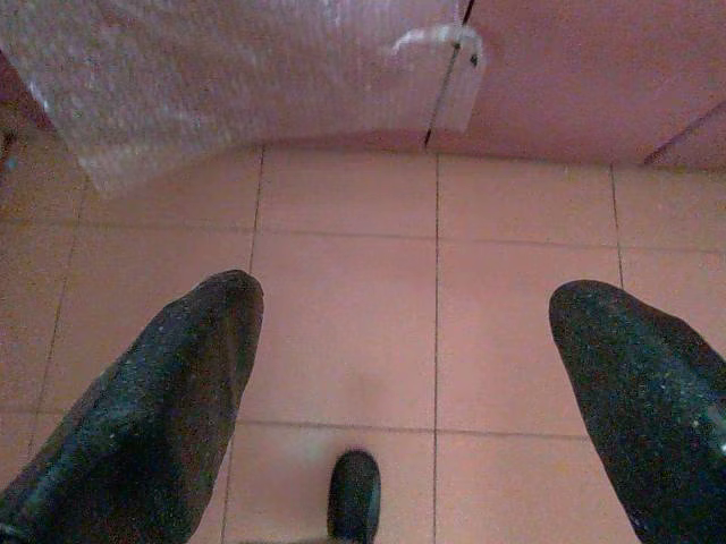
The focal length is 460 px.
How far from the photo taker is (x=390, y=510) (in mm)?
636

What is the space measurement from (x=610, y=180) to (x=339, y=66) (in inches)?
21.47

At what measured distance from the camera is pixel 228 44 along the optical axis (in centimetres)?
45.9

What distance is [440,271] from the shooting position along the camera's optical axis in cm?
72.3

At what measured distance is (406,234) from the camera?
73.7cm

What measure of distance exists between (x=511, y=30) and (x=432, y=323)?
0.412m

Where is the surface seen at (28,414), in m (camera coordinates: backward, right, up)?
(-0.647, -0.473, -0.216)

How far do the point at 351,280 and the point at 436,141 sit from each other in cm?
25.4

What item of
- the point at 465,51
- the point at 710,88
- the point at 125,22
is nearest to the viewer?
the point at 125,22

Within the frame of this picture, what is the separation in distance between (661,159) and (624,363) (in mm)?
843

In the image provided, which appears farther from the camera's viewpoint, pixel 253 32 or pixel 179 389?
pixel 253 32

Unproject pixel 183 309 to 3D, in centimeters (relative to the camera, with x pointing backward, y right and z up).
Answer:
(-7.7, -3.0, -0.8)

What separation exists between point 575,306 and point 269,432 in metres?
0.633

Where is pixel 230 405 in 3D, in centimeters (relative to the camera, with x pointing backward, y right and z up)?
(-8.5, -2.4, -2.7)

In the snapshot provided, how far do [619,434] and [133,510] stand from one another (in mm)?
75

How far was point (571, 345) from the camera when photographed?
94 mm

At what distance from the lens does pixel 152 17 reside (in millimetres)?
423

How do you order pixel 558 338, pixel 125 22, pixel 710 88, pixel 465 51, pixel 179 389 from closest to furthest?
pixel 179 389 → pixel 558 338 → pixel 125 22 → pixel 465 51 → pixel 710 88

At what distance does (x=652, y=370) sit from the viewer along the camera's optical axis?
0.217ft

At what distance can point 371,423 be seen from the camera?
2.170 ft

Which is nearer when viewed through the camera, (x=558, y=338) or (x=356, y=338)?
(x=558, y=338)

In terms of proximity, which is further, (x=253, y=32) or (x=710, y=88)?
(x=710, y=88)

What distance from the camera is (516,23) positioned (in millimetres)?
453
